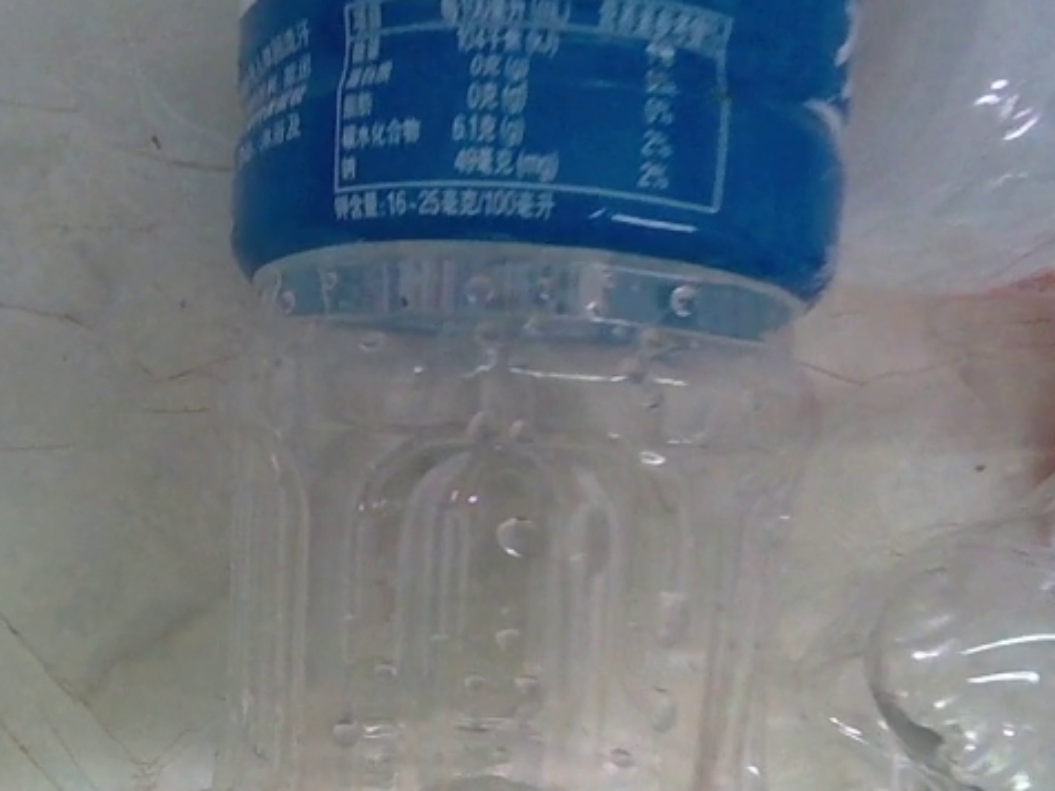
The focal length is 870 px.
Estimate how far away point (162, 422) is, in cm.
11.9
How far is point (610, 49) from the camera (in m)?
0.07
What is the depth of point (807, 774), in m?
0.16
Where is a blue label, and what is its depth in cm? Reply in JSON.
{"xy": [650, 125], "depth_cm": 6.7}
